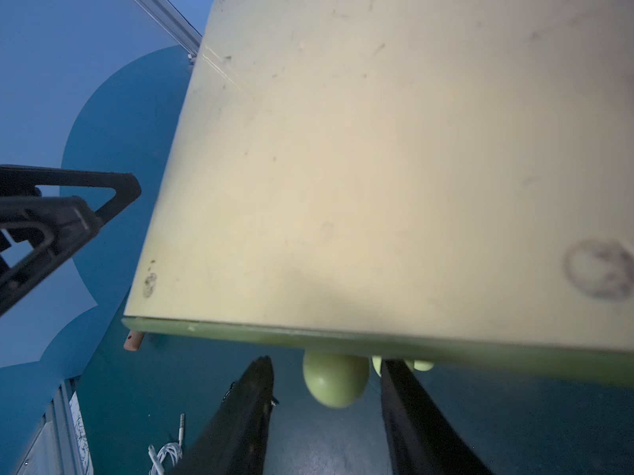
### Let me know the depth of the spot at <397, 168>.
About 7 centimeters.

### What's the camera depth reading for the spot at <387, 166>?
About 7 centimeters.

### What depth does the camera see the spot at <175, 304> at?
About 10 centimeters.

